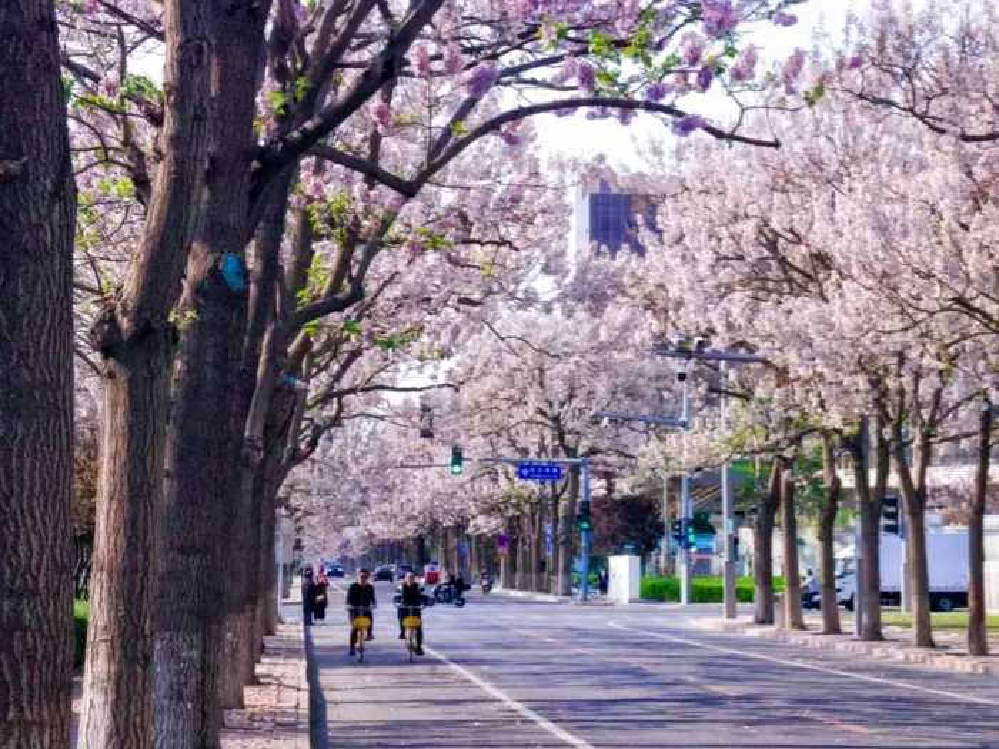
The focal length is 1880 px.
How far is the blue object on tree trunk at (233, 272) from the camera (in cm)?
1214.1
